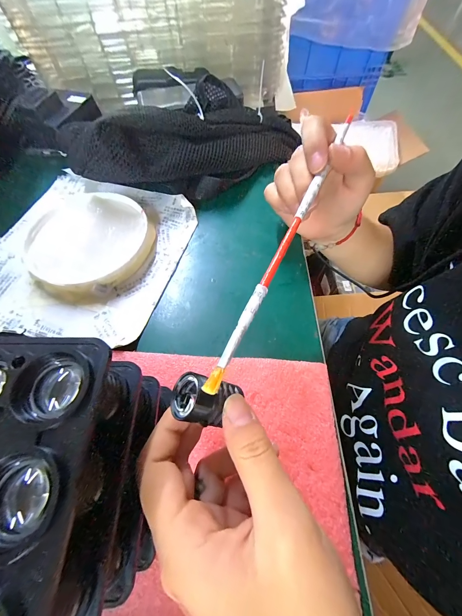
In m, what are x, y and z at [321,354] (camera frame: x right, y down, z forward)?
(0.073, 0.037, 0.203)

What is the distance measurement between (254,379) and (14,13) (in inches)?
18.77

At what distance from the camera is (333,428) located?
0.175 meters

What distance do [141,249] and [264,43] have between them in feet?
1.092

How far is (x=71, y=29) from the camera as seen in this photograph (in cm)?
29.7

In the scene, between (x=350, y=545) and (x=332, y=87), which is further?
(x=332, y=87)

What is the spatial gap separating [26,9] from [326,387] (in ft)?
1.658

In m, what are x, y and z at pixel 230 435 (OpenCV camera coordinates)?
(0.000, 0.059, 0.115)

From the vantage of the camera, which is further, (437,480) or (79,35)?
(79,35)

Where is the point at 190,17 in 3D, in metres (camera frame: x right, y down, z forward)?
(-0.049, -0.351, 0.302)

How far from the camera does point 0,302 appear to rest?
0.236m

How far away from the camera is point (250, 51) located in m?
0.338

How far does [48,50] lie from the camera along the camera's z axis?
0.313 m

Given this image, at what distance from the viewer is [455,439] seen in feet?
0.622

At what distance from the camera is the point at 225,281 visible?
251 mm

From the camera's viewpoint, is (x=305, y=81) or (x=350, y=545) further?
(x=305, y=81)

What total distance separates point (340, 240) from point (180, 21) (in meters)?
0.330

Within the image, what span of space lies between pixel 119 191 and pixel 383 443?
1.371 ft

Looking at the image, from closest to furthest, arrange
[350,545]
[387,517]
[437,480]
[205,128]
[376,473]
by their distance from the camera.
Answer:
[350,545] < [437,480] < [387,517] < [376,473] < [205,128]

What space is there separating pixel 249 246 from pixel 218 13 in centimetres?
29.3

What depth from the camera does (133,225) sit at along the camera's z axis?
0.857ft

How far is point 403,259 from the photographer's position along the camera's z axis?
33.4 centimetres

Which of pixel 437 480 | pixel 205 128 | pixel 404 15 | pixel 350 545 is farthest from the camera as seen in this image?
pixel 404 15
